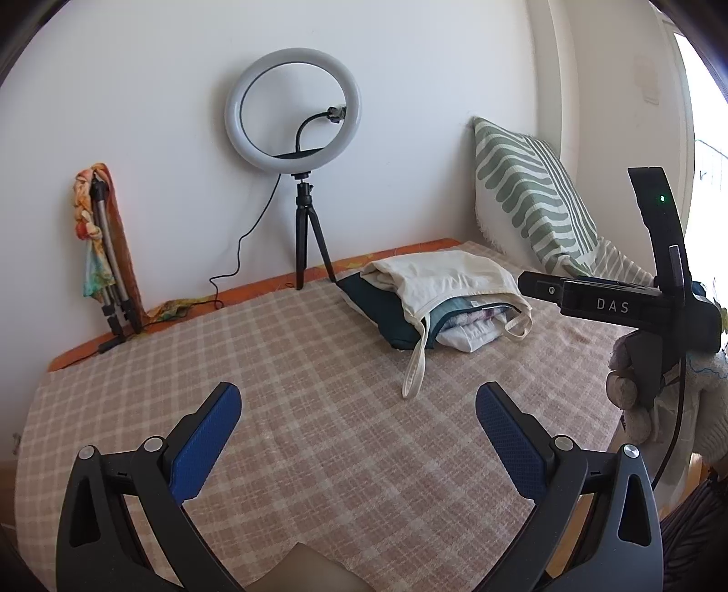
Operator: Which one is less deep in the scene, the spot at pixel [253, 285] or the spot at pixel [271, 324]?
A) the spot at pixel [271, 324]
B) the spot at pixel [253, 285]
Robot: A) the spot at pixel [271, 324]
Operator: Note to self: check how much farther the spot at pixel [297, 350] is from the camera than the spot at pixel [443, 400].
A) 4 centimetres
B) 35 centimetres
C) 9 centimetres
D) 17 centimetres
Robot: C) 9 centimetres
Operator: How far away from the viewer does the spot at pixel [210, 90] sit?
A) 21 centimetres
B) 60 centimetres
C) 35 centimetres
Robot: C) 35 centimetres
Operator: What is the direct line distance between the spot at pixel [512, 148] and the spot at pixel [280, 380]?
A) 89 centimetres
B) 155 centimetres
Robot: A) 89 centimetres
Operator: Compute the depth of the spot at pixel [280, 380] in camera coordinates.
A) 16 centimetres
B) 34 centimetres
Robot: B) 34 centimetres
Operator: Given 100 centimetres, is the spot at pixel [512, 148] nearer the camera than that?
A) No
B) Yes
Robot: B) Yes
